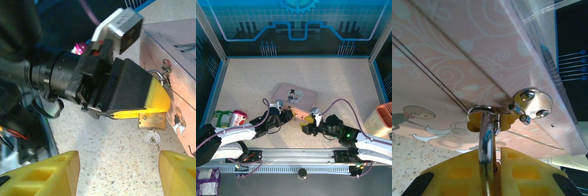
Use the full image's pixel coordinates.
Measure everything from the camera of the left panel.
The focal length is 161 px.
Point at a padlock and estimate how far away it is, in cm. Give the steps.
Location: (152, 120)
Opposite edges: (139, 120), (165, 121)
Span in pixels = sqrt((165 - 139)^2 + (121 - 120)^2) = 26 px
True span: about 2.9 cm
Depth = focal length * true span / span in pixels = 161 * 2.9 / 26 = 18.0 cm
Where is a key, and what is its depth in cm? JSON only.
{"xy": [153, 138], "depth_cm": 17.4}
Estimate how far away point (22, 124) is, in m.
0.358
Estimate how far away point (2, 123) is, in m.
0.327
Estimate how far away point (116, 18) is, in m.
0.182
